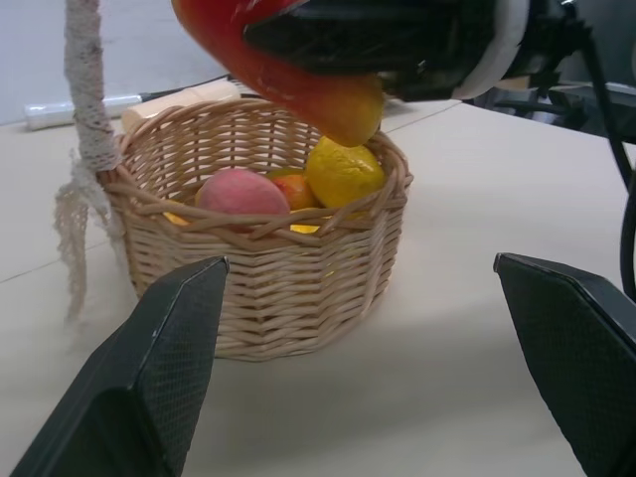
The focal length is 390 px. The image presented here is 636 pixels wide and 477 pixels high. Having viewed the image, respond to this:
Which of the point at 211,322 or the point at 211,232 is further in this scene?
the point at 211,232

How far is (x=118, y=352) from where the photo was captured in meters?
0.06

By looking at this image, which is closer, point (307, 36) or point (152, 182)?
point (307, 36)

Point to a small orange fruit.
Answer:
(290,189)

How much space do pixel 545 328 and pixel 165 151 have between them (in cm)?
27.7

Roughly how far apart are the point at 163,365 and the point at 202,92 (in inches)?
22.43

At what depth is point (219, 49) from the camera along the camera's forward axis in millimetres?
148

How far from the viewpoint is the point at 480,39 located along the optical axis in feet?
0.52

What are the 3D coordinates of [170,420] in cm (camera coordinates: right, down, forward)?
(-2.4, 3.0, 6.4)

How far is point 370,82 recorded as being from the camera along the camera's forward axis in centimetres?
17.4

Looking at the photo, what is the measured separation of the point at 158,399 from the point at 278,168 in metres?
0.32

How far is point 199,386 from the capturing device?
3.03 inches

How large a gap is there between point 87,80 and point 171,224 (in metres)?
0.07

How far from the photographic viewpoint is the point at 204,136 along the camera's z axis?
1.063ft

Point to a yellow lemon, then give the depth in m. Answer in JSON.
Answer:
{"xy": [343, 172], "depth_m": 0.284}

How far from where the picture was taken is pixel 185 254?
0.20 meters

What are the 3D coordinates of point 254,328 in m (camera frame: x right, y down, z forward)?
(-0.035, 0.050, 0.221)

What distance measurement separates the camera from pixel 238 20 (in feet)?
0.45

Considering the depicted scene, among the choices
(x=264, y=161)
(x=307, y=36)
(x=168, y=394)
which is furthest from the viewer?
(x=264, y=161)
